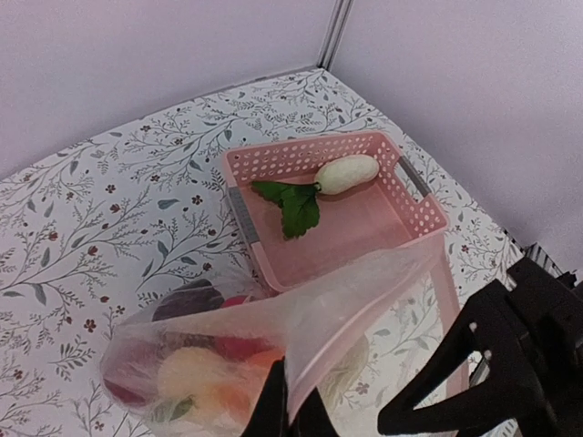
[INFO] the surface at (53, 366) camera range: 27.0 centimetres.
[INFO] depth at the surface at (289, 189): 45.4 centimetres.
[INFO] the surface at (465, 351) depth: 12.4 centimetres.
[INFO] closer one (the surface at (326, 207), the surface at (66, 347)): The surface at (66, 347).
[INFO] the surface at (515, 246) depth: 55.5 centimetres.
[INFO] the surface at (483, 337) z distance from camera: 10.7 centimetres.
